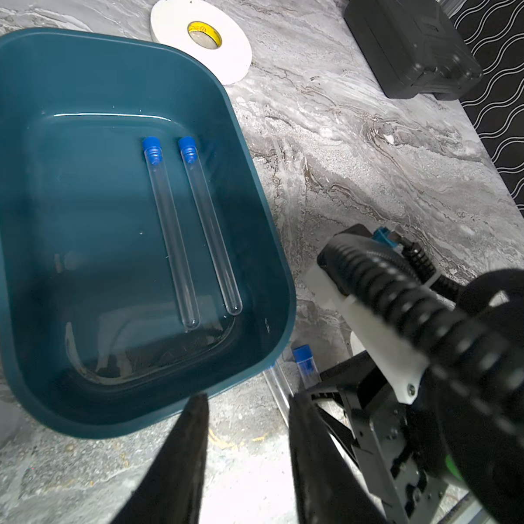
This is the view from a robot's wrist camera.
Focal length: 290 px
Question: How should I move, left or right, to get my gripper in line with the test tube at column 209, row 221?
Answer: Easy: left.

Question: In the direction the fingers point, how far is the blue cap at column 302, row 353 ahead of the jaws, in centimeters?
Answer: That'd be 13.0 centimeters.

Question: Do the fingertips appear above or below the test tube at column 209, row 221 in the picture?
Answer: In the picture, the fingertips are below the test tube at column 209, row 221.

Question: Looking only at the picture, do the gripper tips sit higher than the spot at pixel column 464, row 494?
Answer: Yes.

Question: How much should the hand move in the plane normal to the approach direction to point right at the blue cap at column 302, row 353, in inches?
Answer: It's 1.8 inches to the right and 4.2 inches down in the gripper's frame.

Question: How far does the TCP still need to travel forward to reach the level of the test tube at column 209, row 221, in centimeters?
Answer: Around 18.8 centimeters forward.

